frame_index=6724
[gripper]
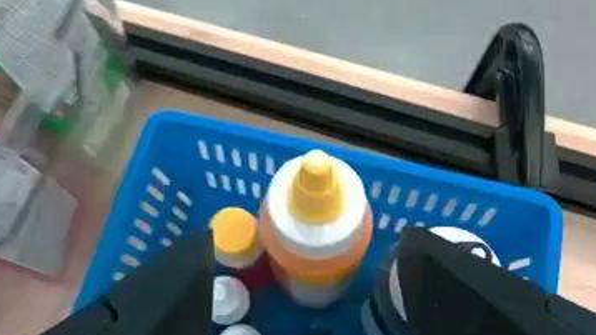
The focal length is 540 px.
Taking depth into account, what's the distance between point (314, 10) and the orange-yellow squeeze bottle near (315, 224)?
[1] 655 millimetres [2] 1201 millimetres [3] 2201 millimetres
2
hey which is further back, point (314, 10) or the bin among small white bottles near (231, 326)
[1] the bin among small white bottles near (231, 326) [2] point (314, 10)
2
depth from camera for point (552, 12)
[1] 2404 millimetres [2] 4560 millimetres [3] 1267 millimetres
3
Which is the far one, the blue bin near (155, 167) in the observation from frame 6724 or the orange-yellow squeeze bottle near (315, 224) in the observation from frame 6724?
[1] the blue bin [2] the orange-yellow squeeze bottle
1
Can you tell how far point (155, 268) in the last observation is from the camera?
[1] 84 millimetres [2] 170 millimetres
1
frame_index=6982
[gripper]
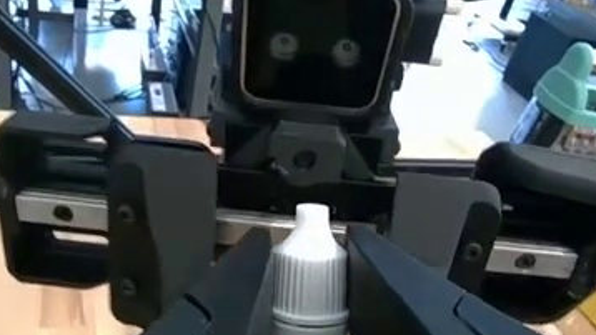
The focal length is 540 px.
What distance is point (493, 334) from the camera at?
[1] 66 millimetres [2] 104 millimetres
1
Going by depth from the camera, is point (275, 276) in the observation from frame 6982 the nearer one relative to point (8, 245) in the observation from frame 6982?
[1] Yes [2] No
1
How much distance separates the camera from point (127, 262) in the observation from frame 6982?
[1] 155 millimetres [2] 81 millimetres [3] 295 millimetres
1
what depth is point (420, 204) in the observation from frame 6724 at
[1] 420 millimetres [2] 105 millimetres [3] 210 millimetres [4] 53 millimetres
3
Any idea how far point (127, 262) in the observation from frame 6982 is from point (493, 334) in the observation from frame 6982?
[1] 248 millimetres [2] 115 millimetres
2
